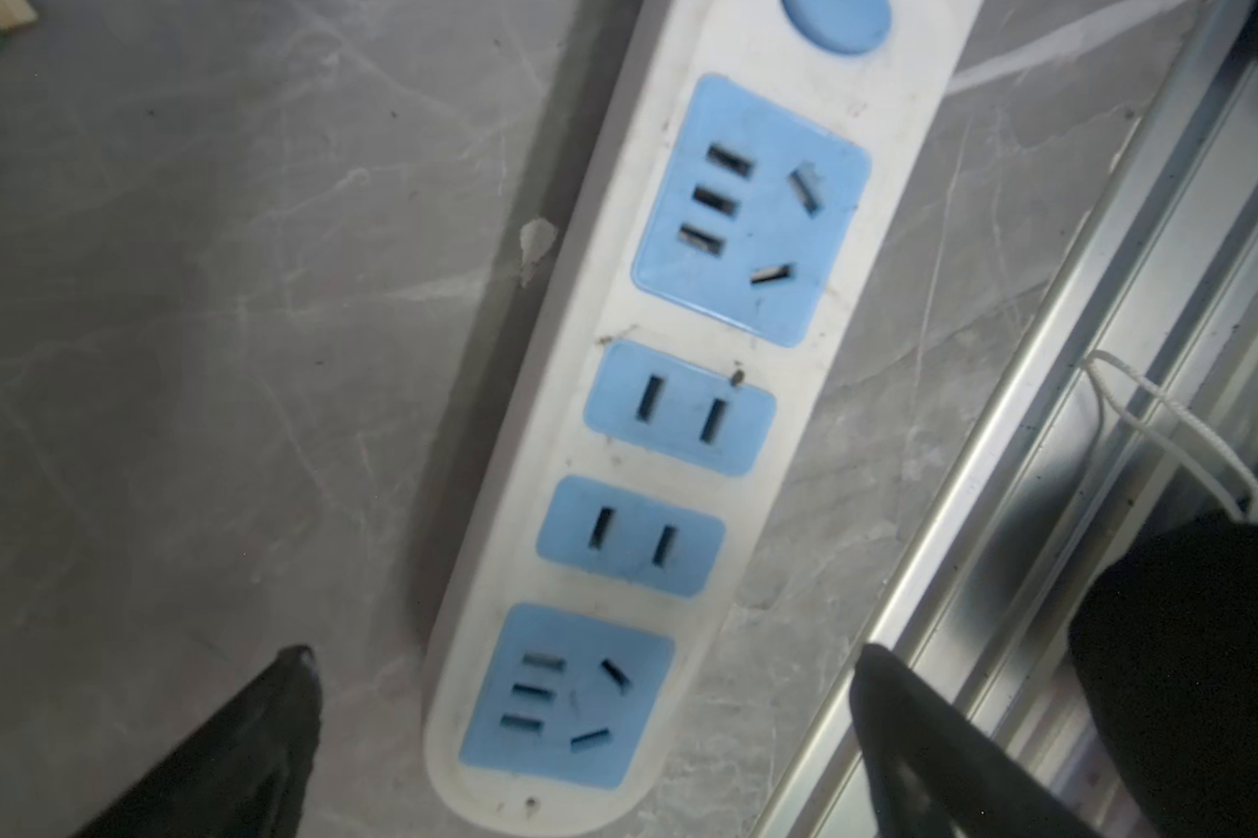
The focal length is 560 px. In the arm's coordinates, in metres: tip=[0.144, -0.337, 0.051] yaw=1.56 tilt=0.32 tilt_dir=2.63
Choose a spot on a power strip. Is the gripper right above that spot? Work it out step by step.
Power strip: pixel (681, 336)
Going straight down, the gripper lands at: (572, 629)
Gap right in the picture ≈ 0.019 m
Gap up in the picture ≈ 0.052 m
Picture right, in the arm's axes = (cos(yaw), sin(yaw)) = (cos(1.56), sin(1.56)) = (0.011, 1.000)
Picture up, in the arm's axes = (-sin(yaw), cos(yaw)) = (-1.000, 0.011)
Move = gap right × picture right + gap up × picture up = 0.019 × (0.011, 1.000) + 0.052 × (-1.000, 0.011) = (-0.052, 0.020) m
Target = tip + move = (0.144, -0.337) + (-0.052, 0.020) = (0.092, -0.317) m
Length of the move = √((-0.052)² + 0.020²) = 0.056 m
Lined up (within 0.02 m)? 0.056 ≥ 0.02, so no
